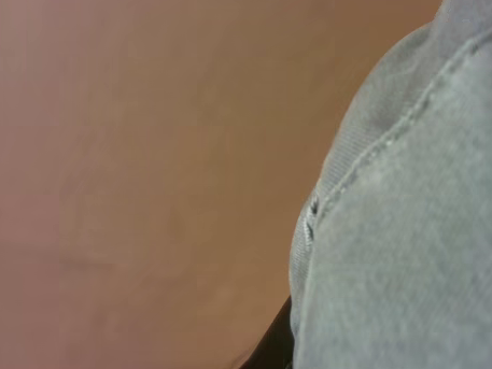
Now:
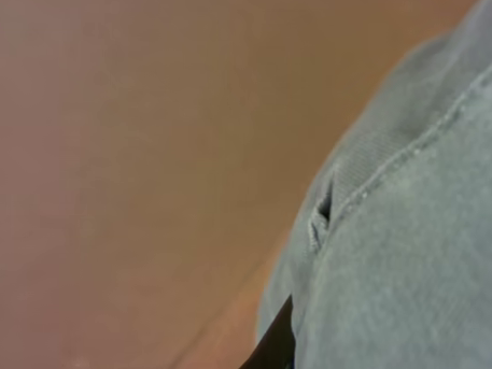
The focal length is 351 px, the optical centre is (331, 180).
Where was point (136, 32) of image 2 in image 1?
out of view
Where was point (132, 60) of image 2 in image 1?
[328, 6]
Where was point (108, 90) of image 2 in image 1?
[301, 35]
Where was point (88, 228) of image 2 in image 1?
[257, 165]
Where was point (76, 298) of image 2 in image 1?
[234, 228]
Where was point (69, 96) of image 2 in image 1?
[270, 38]
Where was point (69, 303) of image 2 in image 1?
[228, 231]
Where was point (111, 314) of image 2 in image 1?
[256, 247]
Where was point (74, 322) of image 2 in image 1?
[228, 248]
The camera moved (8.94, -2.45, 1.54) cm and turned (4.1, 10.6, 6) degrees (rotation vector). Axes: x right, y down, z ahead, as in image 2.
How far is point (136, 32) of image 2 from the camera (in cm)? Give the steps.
Same point in image 1: out of view, so can't triangulate
Depth by eye ≈ 27.3 cm
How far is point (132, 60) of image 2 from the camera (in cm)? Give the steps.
Same point in image 1: (328, 6)
Lens distortion: small
With the camera's turn undone = (328, 6) rotated by (-4.1, -10.6, -6) degrees = (247, 37)
Parallax in x = 247 - 132 = 115 px
Pixels from centre = 247 - 331 = -84 px
Depth = (focal length × move right - pixels from centre × move ahead) / parallax = (351 × 8.94 - (-84) × 1.54) / 115 = (3137.94 - (-129.36)) / 115 = 3267.3 / 115 = 28.4 cm
